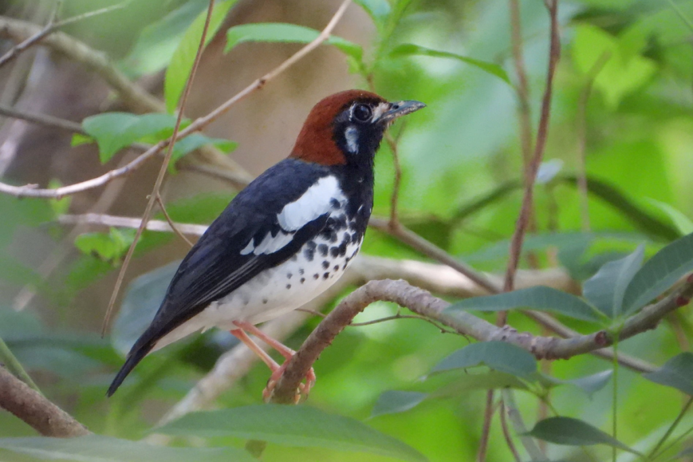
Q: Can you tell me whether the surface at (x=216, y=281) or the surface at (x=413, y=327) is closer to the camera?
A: That's the surface at (x=216, y=281).
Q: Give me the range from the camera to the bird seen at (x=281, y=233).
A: Roughly 37 centimeters from the viewpoint.
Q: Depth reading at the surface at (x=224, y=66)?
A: Around 46 centimeters.
